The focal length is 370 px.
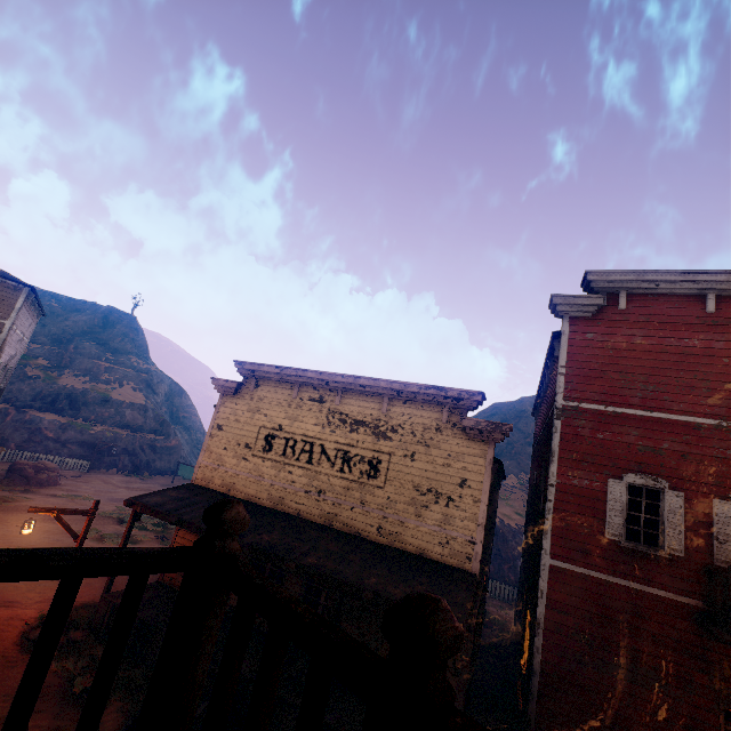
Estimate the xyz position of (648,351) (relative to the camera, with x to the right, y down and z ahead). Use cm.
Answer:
(746, -38, 965)

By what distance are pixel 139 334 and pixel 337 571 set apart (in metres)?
65.1

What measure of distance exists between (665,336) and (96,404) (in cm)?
4727

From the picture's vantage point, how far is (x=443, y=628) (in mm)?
831

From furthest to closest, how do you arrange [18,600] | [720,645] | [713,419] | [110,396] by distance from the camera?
1. [110,396]
2. [18,600]
3. [713,419]
4. [720,645]

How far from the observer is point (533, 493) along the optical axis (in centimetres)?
1412

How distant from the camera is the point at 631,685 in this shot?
7.77 m

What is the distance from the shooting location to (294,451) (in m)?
12.2

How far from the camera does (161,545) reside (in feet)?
62.1

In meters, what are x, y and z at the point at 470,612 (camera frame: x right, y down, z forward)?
(2.25, 5.31, 7.86)

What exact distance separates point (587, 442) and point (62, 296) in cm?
7455

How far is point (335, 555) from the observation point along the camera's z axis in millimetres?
9219

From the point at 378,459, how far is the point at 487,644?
448 inches

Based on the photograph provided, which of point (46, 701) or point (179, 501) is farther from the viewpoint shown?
point (179, 501)

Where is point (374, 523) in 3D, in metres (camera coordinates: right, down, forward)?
(0.25, 4.57, 10.57)

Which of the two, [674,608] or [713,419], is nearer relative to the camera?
[674,608]

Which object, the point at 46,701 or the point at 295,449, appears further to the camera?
the point at 295,449

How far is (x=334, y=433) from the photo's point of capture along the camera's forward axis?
39.1 ft

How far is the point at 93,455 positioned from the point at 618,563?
132 feet

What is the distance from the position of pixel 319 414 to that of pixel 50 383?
41.5m

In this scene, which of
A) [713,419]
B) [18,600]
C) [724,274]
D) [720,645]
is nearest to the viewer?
[720,645]

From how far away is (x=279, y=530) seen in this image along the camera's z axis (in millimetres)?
10242

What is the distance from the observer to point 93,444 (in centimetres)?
3447
